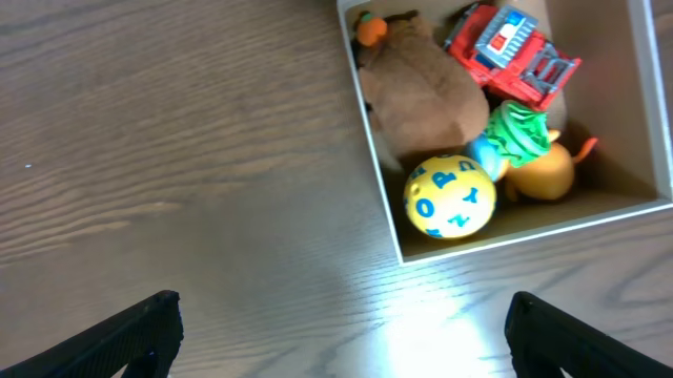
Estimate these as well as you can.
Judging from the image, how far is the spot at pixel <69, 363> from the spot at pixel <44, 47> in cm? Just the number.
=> 42.1
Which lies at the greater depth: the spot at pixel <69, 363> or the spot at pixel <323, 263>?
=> spot at pixel <323, 263>
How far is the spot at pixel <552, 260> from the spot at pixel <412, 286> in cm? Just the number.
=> 13.8
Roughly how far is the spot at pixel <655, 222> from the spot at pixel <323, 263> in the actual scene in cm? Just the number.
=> 32.1
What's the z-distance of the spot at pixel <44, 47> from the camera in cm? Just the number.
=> 34.6
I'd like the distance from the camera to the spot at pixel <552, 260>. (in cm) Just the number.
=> 33.2
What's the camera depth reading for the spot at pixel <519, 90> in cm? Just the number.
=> 25.8
